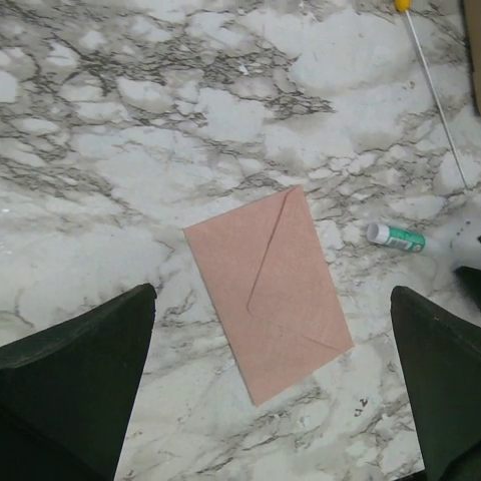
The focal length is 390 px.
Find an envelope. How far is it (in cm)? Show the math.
Location: (258, 253)
Endpoints: (242, 207), (308, 373)
Span in pixels = √((308 − 242)² + (373 − 207)²) = 179 px
True span ≈ 16.3 cm
Distance = focal length × true span / span in pixels = 390 × 16.3 / 179 = 35.5 cm
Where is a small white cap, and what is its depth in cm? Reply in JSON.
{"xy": [378, 232], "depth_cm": 37.4}
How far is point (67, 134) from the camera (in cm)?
27.0
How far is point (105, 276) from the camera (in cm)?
28.4
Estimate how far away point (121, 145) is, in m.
0.285
